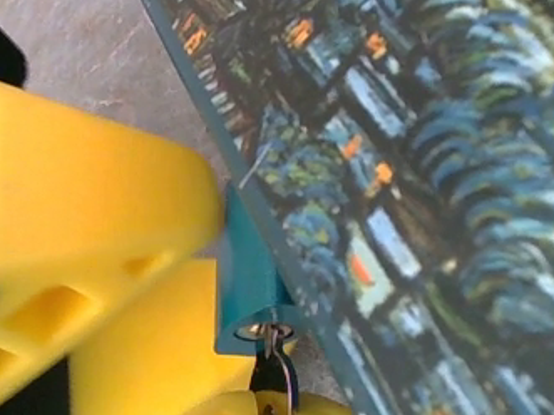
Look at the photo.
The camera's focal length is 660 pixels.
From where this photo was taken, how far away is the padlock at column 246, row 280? Around 3.7 inches.
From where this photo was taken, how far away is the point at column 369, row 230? Around 2.6 inches.
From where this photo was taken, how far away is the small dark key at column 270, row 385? Around 3.6 inches.
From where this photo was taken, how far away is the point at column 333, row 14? Around 3.0 inches.
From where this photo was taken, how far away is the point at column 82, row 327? Around 3.8 inches.
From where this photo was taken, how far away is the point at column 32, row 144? Around 3.6 inches.
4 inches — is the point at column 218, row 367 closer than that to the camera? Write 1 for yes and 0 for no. 0
